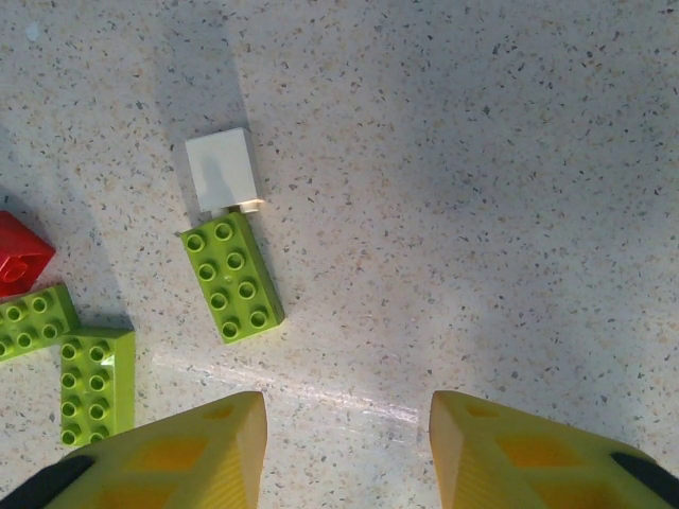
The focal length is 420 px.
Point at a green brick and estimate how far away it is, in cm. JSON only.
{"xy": [237, 285], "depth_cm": 21.4}
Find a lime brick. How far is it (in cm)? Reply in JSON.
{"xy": [34, 320], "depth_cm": 23.3}
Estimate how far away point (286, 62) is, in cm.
22.3
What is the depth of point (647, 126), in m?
0.214
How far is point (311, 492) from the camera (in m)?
0.241
